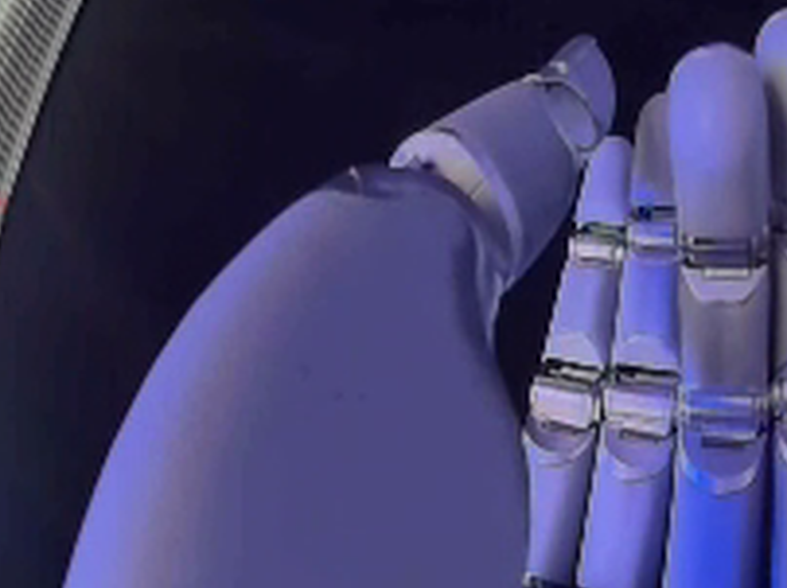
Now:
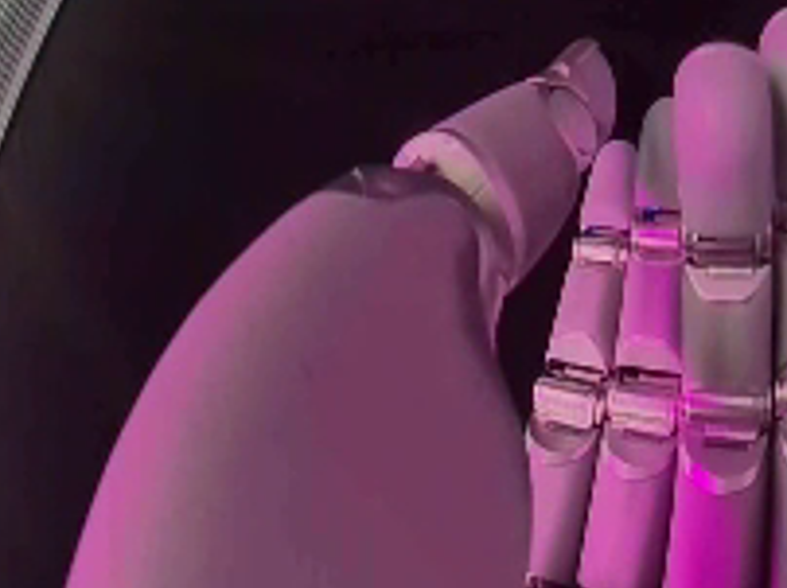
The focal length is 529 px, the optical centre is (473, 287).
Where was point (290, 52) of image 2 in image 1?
[317, 27]
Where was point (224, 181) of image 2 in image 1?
[255, 157]
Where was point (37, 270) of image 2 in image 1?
[70, 257]
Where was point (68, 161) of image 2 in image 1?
[98, 149]
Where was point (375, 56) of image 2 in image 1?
[404, 26]
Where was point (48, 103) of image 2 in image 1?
[76, 93]
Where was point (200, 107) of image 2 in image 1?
[229, 86]
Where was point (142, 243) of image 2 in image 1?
[175, 223]
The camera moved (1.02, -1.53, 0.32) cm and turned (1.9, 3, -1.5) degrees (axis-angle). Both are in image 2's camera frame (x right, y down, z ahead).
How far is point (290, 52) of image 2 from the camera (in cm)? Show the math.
Match in image 1: (317, 27)
Lens distortion: too large to triangulate
Depth ~ 77.9 cm
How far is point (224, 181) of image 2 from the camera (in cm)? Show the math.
Match in image 1: (255, 157)
Lens distortion: too large to triangulate
Depth ~ 74.5 cm
